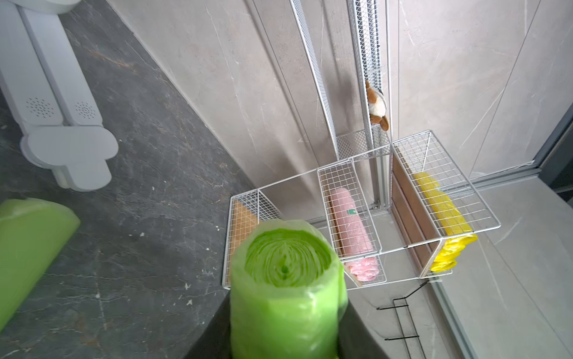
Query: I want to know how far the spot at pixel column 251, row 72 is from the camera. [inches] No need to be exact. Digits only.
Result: 18
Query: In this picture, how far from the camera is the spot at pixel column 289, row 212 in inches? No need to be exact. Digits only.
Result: 34
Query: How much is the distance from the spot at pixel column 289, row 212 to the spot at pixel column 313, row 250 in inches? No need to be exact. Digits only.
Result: 32
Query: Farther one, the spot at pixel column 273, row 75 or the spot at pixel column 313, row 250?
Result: spot at pixel column 273, row 75
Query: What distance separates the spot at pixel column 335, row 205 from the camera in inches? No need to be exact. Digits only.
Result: 16
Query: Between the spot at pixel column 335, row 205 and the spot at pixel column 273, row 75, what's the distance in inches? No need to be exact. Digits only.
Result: 12
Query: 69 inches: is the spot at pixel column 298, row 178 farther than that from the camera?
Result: no
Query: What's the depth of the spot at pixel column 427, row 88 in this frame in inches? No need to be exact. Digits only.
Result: 20
